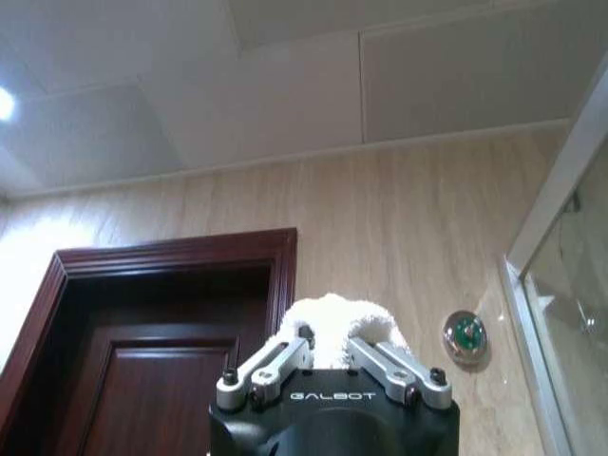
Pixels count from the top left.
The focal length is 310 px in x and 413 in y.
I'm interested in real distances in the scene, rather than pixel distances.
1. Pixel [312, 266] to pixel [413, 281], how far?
Around 26.7 cm.
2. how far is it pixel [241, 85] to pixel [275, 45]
Roughly 13.3 cm.
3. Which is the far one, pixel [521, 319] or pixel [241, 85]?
pixel [241, 85]
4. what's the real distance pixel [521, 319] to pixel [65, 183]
About 148.8 cm, straight-line.
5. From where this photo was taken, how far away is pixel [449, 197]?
Its depth is about 86.2 cm.
